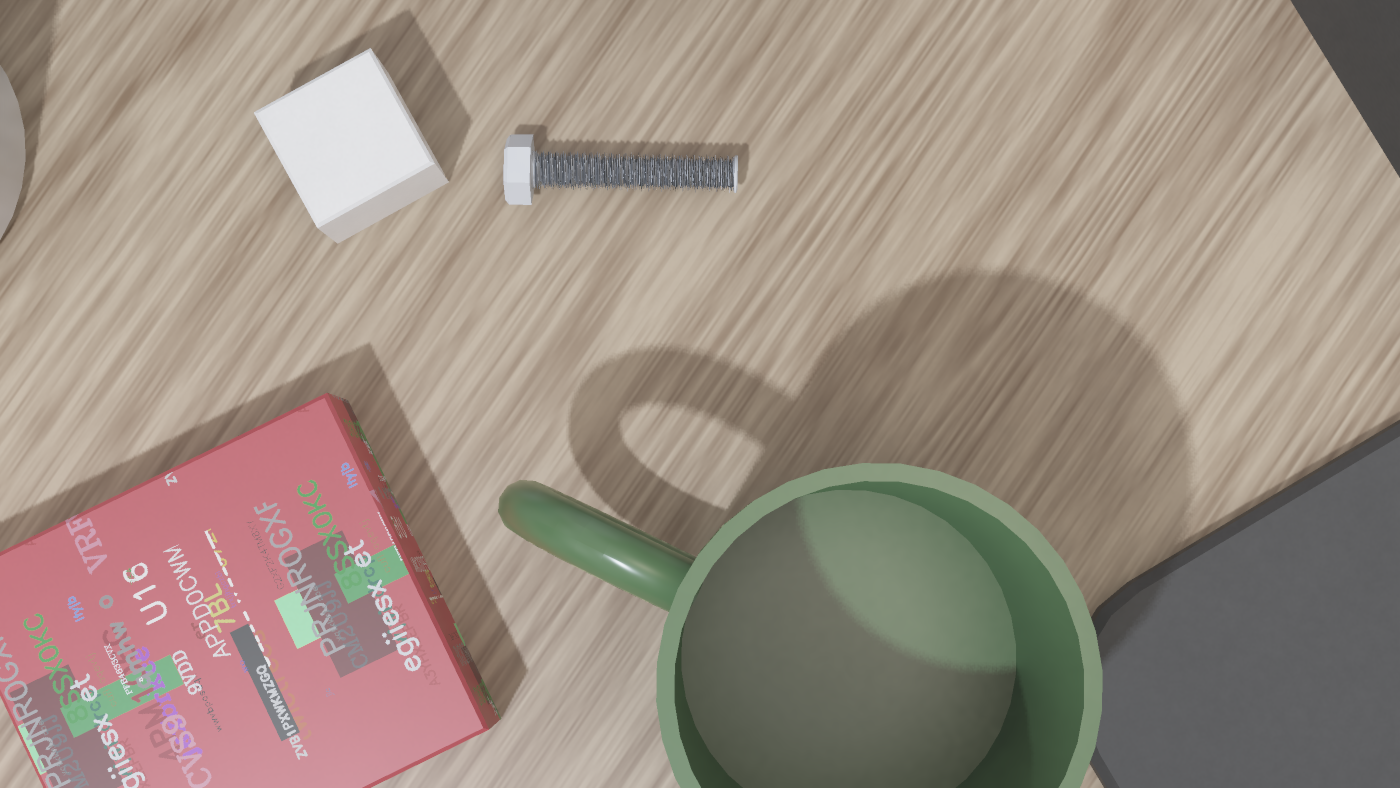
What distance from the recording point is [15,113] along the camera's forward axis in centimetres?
47.5

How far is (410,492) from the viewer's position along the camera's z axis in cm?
48.1

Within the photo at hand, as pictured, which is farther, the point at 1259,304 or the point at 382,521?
the point at 1259,304

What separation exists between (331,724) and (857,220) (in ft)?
0.482

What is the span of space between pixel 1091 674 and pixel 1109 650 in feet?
0.272

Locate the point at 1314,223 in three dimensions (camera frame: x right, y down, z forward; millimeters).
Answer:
(126, -35, 483)

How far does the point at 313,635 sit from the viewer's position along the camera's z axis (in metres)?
0.451

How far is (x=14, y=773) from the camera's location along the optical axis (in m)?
0.478

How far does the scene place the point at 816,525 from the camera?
18.74 inches

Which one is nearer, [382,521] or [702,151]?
[382,521]

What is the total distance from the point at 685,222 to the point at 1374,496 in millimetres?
149

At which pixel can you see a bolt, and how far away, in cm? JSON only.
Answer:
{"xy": [605, 171], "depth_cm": 47.5}

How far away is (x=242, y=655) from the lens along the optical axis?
17.77 inches

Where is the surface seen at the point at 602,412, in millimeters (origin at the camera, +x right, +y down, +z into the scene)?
(-20, 4, 482)

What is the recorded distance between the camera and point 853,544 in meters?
0.476

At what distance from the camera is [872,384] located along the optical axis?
1.580 ft
